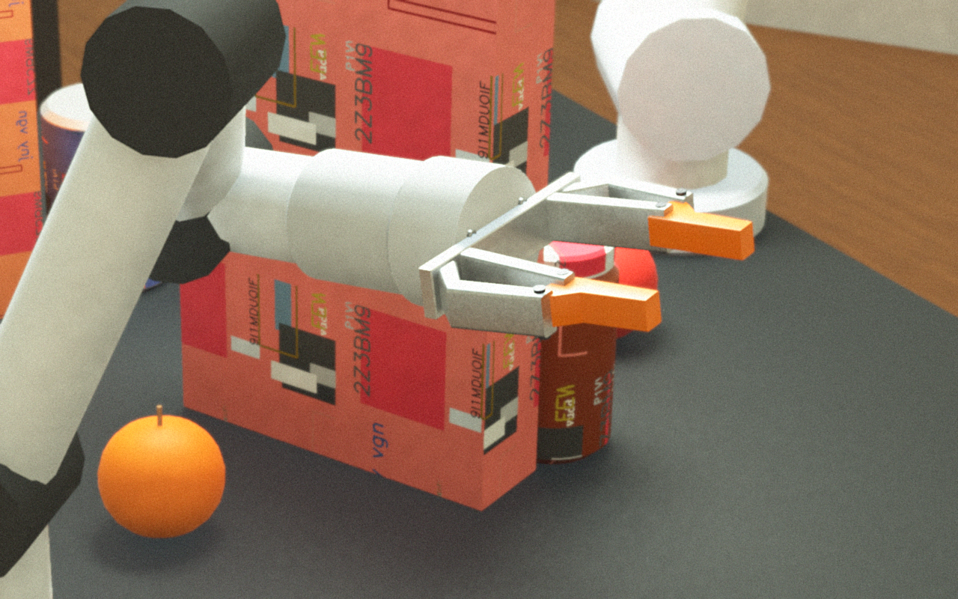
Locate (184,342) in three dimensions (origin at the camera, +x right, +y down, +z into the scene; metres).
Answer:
(-0.155, 0.023, 1.244)

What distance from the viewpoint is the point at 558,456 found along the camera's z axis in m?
1.208

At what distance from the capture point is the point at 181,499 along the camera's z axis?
111.2 centimetres

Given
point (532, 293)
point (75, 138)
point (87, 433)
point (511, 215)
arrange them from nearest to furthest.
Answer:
1. point (532, 293)
2. point (511, 215)
3. point (87, 433)
4. point (75, 138)

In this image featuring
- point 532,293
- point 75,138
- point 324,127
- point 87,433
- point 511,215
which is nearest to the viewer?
point 532,293

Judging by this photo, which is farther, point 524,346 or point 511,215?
point 524,346

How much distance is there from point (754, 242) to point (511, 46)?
1.436 ft

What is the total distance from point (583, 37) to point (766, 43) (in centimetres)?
35.9

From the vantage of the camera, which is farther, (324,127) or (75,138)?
(75,138)

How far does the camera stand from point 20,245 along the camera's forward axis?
1.339m

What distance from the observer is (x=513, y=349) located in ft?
3.792

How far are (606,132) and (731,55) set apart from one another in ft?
0.800

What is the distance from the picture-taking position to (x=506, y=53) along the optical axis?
1.077 m

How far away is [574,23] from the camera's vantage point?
15.482 ft

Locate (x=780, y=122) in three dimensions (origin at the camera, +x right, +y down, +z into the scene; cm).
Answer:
(54.1, -31.8, 424.8)

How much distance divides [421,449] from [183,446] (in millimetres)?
127

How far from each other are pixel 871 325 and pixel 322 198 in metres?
0.552

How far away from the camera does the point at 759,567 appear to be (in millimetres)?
1130

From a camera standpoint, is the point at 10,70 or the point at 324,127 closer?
the point at 324,127

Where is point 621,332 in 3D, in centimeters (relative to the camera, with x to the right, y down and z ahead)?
(8.0, 1.8, 132.8)

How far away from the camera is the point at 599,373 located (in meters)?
1.199

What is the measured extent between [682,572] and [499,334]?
143 mm

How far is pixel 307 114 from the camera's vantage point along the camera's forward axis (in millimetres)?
1143
